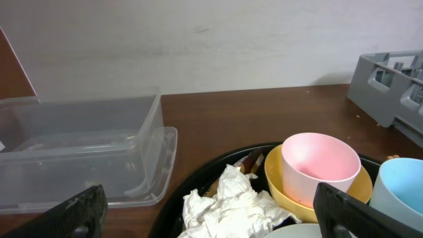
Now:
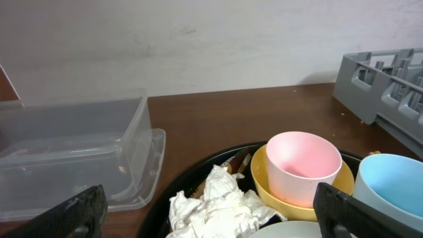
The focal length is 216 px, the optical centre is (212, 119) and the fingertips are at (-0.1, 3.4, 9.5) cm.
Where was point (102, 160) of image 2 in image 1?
[116, 156]
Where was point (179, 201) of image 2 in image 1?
[193, 199]
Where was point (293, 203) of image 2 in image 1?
[308, 205]
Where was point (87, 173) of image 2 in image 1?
[101, 169]
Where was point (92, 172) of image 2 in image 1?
[106, 169]
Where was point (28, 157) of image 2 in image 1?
[44, 151]
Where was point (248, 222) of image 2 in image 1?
[261, 223]
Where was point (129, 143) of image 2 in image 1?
[144, 140]
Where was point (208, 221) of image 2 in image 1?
[221, 221]
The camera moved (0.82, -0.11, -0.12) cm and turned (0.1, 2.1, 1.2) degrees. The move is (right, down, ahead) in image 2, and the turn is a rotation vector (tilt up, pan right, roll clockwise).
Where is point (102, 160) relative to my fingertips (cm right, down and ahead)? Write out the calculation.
Match in image 1: (116, 156)
Lens distortion: small
With the camera's turn undone = (116, 156) rotated by (-0.1, -2.1, -1.2) degrees = (107, 159)
Disparity in x = 107 - 102 = 5 px, too small to triangulate
Depth by eye ~ 25.2 cm
Right of the camera = (x - centre x) * depth / focal length = (102 - 212) * 25.2 / 216 = -12.8 cm
Down from the camera = (y - centre y) * depth / focal length = (160 - 119) * 25.2 / 216 = 4.8 cm
Offset = (right, down, depth) - fingertips = (-12.8, 4.8, 25.2) - (-0.1, 3.4, 9.5) = (-12.7, 1.4, 15.7) cm
Is that point where the fingertips would close? no
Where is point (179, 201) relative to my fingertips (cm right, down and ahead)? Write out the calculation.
Match in image 1: (193, 199)
Lens distortion: small
With the camera's turn undone = (193, 199) rotated by (-0.1, -2.1, -1.2) degrees = (187, 200)
Disparity in x = 187 - 179 = 8 px, too small to triangulate
Depth by eye ~ 23.8 cm
Right of the camera = (x - centre x) * depth / focal length = (179 - 212) * 23.8 / 216 = -3.6 cm
Down from the camera = (y - centre y) * depth / focal length = (201 - 119) * 23.8 / 216 = 9.0 cm
Offset = (right, down, depth) - fingertips = (-3.6, 9.0, 23.8) - (-0.1, 3.4, 9.5) = (-3.5, 5.6, 14.3) cm
Is that point where the fingertips would close? no
